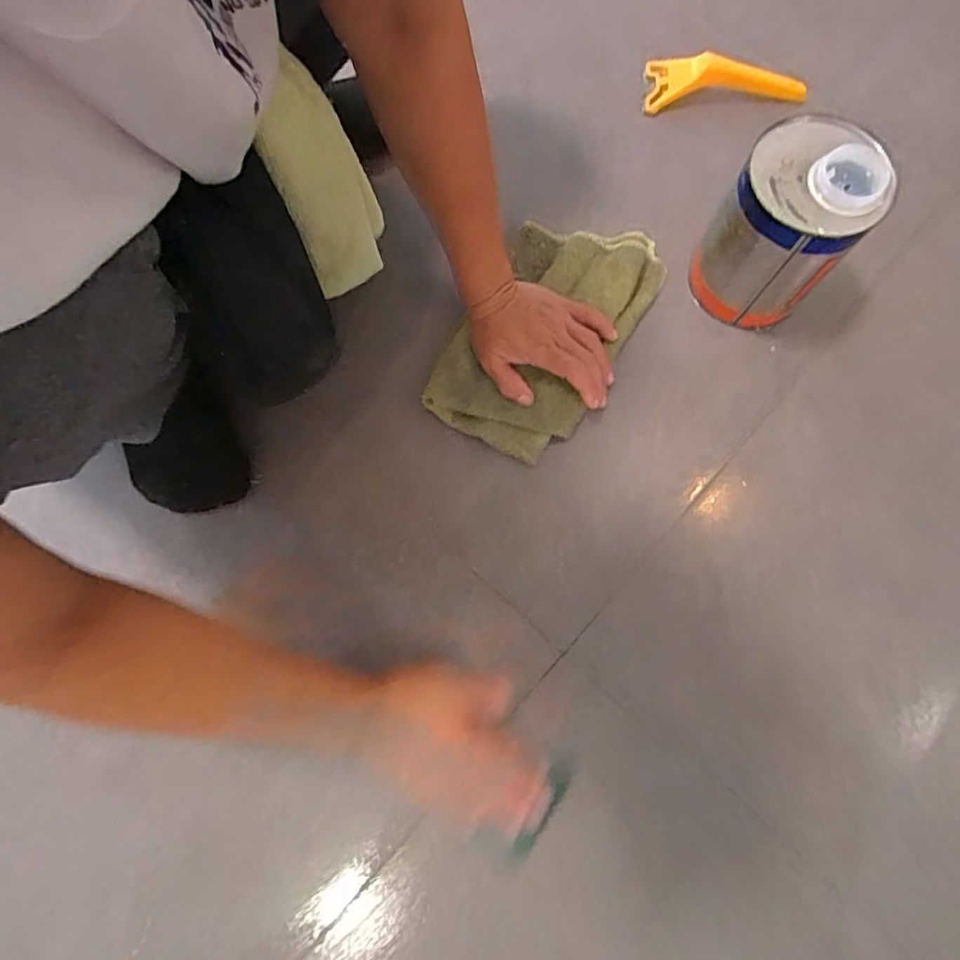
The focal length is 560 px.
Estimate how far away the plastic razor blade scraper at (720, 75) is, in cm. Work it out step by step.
Edges: (642, 99), (806, 86)
Actual span ≈ 15.4 cm
Apparent span = √((806 − 642)² + (99 − 86)²) = 165 px
Distance from the camera = focal length × actual span ÷ apparent span = 560 × 15.4 ÷ 165 = 52.3 cm
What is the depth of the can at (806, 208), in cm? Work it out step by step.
Edges: (868, 131), (698, 304)
Actual span ≈ 19.1 cm
Apparent span = √((868 − 698)² + (304 − 131)²) = 243 px
Distance from the camera = focal length × actual span ÷ apparent span = 560 × 19.1 ÷ 243 = 44.0 cm
